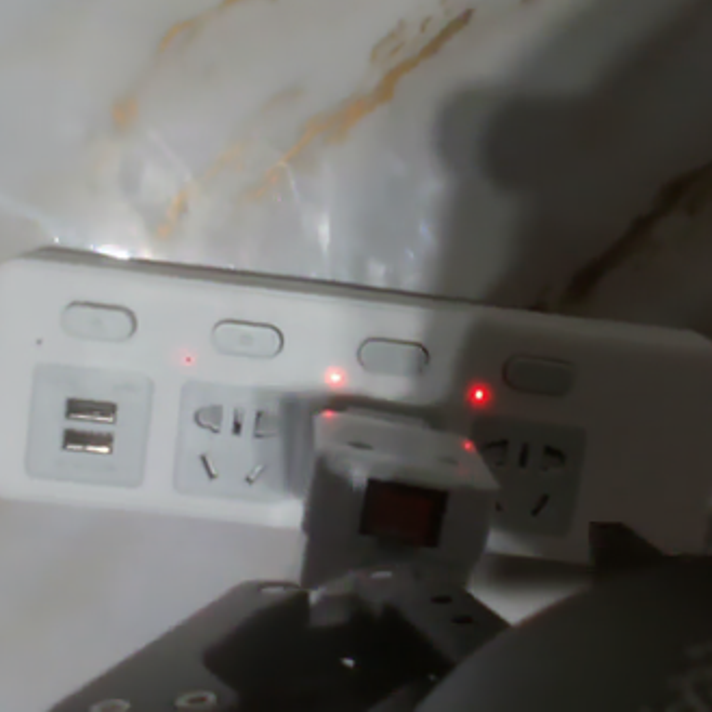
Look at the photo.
- straight-line distance the socket at (228, 464) to the long white power strip at (161, 373): 0.033 m
- estimated depth of the long white power strip: 0.277 m
- breadth of the socket at (228, 464): 0.030 m
